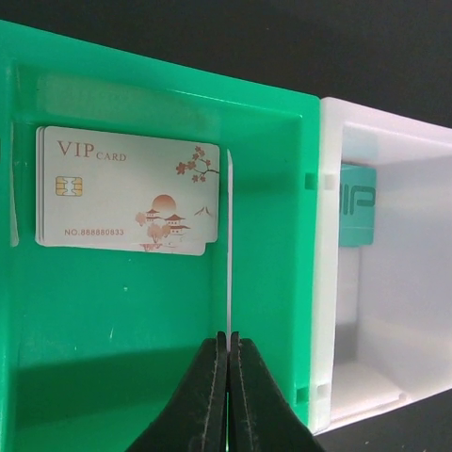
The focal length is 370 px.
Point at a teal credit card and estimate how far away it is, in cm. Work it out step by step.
Pixel: (358, 179)
Endpoints: (355, 246), (358, 166)
Span in the image = sqrt((358 - 355)^2 + (246 - 166)^2) = 80 px
Physical span ≈ 5.4 cm
Depth = focal length * physical span / span in the image = 370 * 5.4 / 80 = 25.0 cm
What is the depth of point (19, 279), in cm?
16.8
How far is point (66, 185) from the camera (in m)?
0.170
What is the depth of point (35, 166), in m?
0.168
